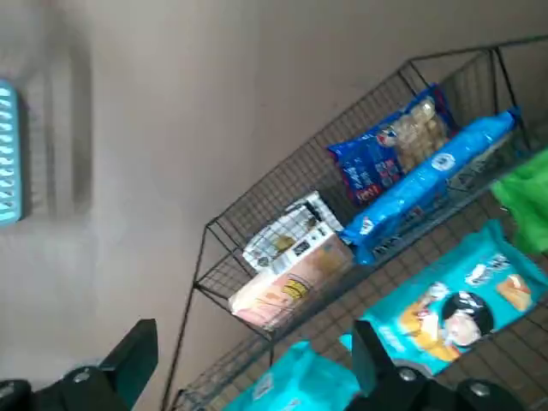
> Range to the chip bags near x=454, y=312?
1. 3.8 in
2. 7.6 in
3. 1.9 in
2
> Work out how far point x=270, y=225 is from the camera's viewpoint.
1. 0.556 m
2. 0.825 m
1
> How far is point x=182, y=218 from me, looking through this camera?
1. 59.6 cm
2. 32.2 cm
1
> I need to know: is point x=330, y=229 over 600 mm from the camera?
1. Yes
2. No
2
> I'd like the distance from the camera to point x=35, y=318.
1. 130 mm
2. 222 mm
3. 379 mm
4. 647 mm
4
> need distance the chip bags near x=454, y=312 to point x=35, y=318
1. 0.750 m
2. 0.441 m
1
